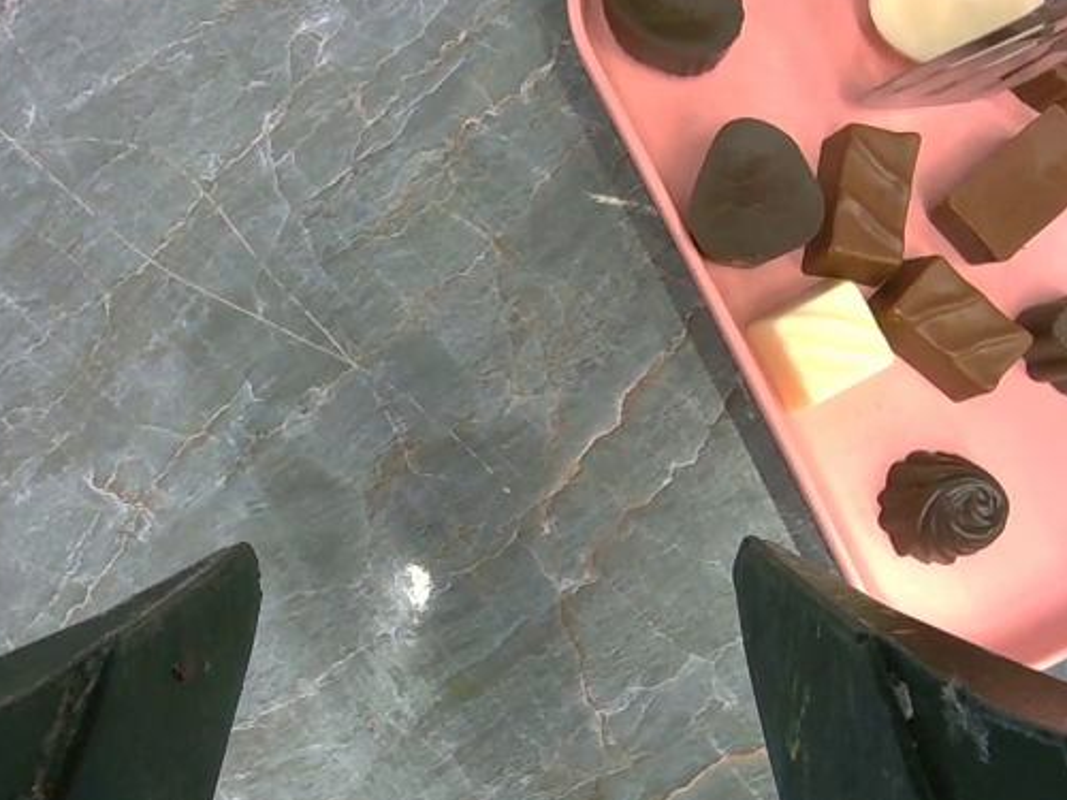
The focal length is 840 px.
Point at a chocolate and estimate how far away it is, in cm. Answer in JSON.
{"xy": [946, 327], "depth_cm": 20.0}
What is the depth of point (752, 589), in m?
0.140
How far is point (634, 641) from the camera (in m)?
0.219
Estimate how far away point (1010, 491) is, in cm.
21.5
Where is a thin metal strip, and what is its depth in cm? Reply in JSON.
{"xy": [1006, 41], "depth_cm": 18.6}
